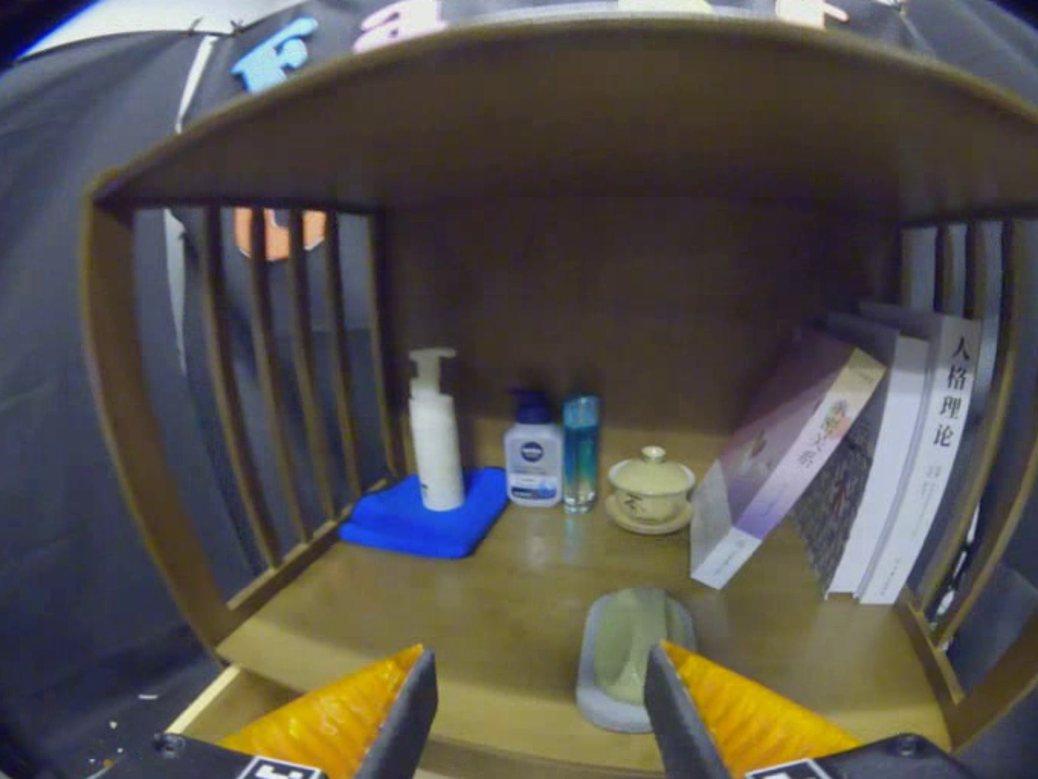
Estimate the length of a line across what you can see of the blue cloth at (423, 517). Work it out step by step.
Real size ≈ 16.5 cm
Endpoints: (343, 526), (502, 509)
Apparent size = √((502 − 343)² + (526 − 509)²) = 160 px
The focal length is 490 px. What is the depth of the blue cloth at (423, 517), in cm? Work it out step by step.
Distance from the camera = focal length × real size ÷ apparent size = 490 × 16.5 ÷ 160 = 50.5 cm
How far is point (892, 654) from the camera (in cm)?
27.2
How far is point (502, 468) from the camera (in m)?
0.562
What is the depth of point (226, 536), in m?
1.052
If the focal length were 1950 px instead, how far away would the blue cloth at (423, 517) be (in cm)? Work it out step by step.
Distance from the camera = focal length × real size ÷ apparent size = 1950 × 16.5 ÷ 160 = 201.1 cm
